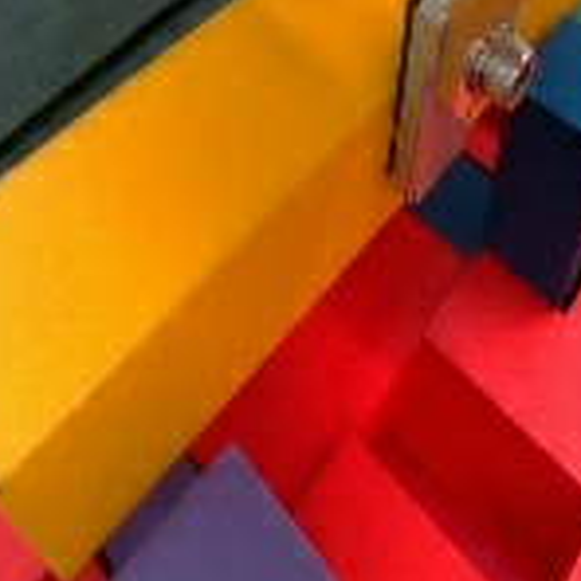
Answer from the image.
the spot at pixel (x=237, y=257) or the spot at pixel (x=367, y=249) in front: spot at pixel (x=237, y=257)
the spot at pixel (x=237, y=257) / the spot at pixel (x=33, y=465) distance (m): 0.038
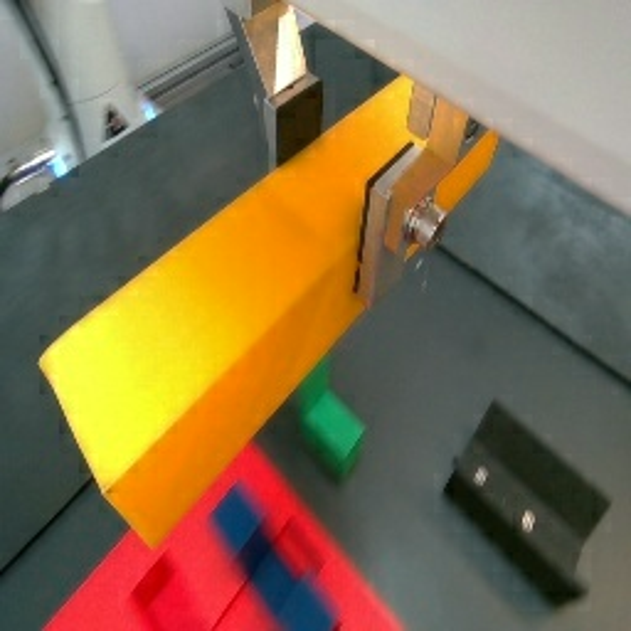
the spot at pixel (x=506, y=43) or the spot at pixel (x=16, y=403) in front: spot at pixel (x=506, y=43)
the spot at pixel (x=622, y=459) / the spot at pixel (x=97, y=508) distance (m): 0.553
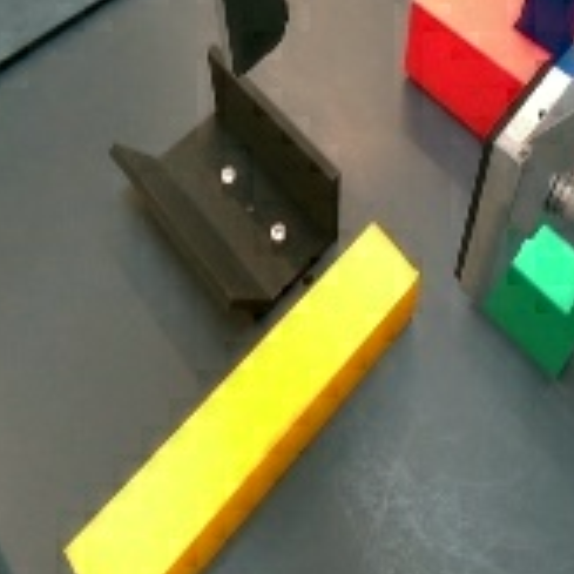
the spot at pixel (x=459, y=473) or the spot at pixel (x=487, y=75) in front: spot at pixel (x=459, y=473)
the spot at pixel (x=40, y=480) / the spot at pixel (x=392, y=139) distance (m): 0.275
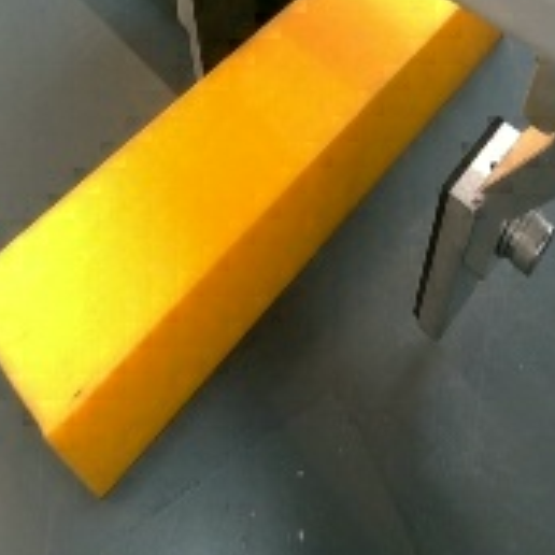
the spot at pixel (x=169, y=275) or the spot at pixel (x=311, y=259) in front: spot at pixel (x=169, y=275)
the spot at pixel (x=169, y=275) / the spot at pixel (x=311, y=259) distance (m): 0.058
